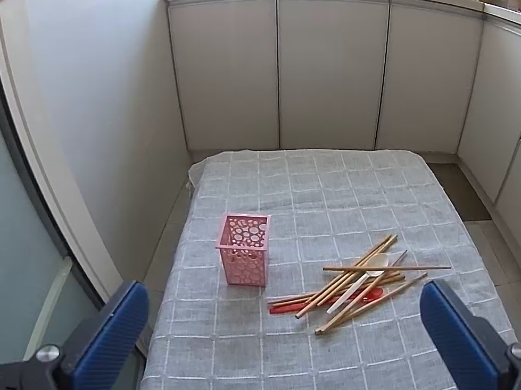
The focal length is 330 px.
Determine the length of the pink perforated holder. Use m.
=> 0.118 metres.
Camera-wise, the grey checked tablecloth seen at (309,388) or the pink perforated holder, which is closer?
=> The grey checked tablecloth.
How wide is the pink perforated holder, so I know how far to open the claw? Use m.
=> 0.073 metres.
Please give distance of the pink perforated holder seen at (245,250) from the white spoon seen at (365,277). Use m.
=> 0.204 metres.
